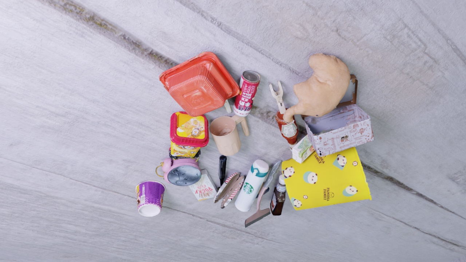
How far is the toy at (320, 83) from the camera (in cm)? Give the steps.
Opposite edges: (326, 54), (289, 122)
Real size parallel to the image plane ≈ 21.8 cm
Size in pixels = √((326 - 289)² + (122 - 54)²) = 77 px
Focal length ≈ 330 px
Distance from the camera = focal length · real size / size in pixels = 330 · 21.8 / 77 = 93.4 cm
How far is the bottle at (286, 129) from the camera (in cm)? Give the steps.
Opposite edges: (279, 110), (292, 146)
Real size parallel to the image plane ≈ 12.9 cm
Size in pixels = √((292 - 279)² + (146 - 110)²) = 38 px
Distance from the camera = focal length · real size / size in pixels = 330 · 12.9 / 38 = 112.0 cm
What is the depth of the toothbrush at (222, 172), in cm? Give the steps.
Opposite edges: (221, 155), (221, 186)
Real size parallel to the image plane ≈ 11.5 cm
Size in pixels = 186 - 155 = 31 px
Distance from the camera = focal length · real size / size in pixels = 330 · 11.5 / 31 = 122.4 cm
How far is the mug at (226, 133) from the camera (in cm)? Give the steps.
Opposite edges: (229, 116), (229, 156)
Real size parallel to the image plane ≈ 12.6 cm
Size in pixels = 156 - 116 = 40 px
Distance from the camera = focal length · real size / size in pixels = 330 · 12.6 / 40 = 104.0 cm
